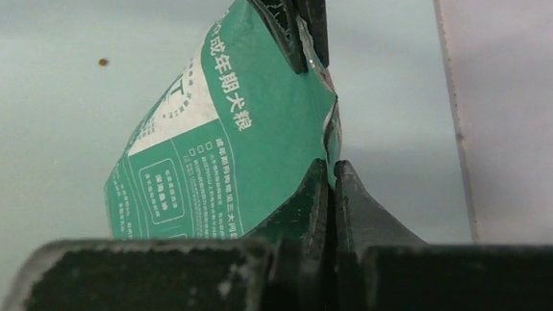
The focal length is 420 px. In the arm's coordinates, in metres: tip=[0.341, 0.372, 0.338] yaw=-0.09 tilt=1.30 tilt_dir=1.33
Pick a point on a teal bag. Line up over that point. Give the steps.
Teal bag: pixel (238, 128)
Where the gripper would land: (174, 243)
Gap right in the image: about -0.022 m (measured parallel to the ground, though from here the point appears right of the landing spot)
Gap up in the image: about 0.028 m
Image right, in the arm's axes = (cos(yaw), sin(yaw)) = (cos(-0.09), sin(-0.09)) = (0.996, -0.090)
Image up, in the arm's axes = (-sin(yaw), cos(yaw)) = (0.090, 0.996)
Move = gap right * image right + gap up * image up = -0.022 * (0.996, -0.090) + 0.028 * (0.090, 0.996) = (-0.019, 0.030) m
New position = tip + move = (0.341, 0.372) + (-0.019, 0.030) = (0.322, 0.402) m
Length of the move = sqrt((-0.019)^2 + 0.030^2) = 0.036 m
Lined up before the move (within 0.02 m)? 0.036 >= 0.02, so no
